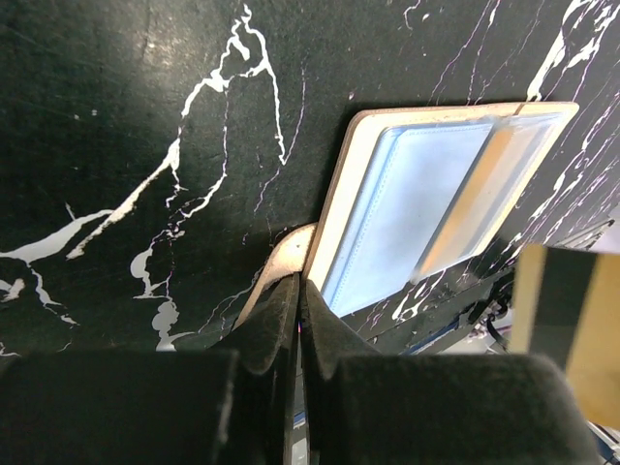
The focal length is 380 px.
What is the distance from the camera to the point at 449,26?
0.367 ft

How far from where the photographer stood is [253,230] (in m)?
0.12

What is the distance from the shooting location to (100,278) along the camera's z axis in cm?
9.5

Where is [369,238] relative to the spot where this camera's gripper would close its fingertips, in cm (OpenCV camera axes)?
(2.8, -1.7, 0.2)

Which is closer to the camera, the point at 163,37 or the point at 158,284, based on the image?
the point at 163,37

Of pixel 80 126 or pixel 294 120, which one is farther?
pixel 294 120

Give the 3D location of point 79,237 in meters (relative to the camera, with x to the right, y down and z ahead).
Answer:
(-0.050, 0.001, 0.084)

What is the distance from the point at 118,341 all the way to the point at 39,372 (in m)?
0.09

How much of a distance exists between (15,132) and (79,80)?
0.01 meters

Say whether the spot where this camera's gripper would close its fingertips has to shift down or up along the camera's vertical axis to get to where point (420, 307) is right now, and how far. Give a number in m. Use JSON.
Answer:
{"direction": "down", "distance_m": 0.035}

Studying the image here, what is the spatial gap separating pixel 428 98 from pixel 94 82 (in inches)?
4.00

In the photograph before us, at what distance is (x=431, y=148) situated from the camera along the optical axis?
136mm

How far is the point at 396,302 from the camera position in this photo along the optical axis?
0.24 m

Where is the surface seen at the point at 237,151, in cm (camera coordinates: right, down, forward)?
(-1.6, -2.1, 9.5)

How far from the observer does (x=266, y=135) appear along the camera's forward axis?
9.7cm

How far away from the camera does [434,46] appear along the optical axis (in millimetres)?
113

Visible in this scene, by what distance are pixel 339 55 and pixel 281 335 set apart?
70mm

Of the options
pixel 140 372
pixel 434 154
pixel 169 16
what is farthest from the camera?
pixel 434 154

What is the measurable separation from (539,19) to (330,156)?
0.10 m

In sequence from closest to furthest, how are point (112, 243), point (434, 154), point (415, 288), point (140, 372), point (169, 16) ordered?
point (140, 372)
point (169, 16)
point (112, 243)
point (434, 154)
point (415, 288)

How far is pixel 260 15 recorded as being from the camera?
0.08 meters

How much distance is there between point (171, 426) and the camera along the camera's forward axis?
3.0 centimetres

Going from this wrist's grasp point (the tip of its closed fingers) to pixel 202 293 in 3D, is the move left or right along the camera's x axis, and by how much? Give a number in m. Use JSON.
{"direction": "left", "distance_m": 0.030}

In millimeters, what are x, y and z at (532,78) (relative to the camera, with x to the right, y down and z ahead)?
(99, -68, 162)

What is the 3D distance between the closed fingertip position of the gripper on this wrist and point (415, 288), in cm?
12.3

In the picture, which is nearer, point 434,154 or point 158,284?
point 158,284
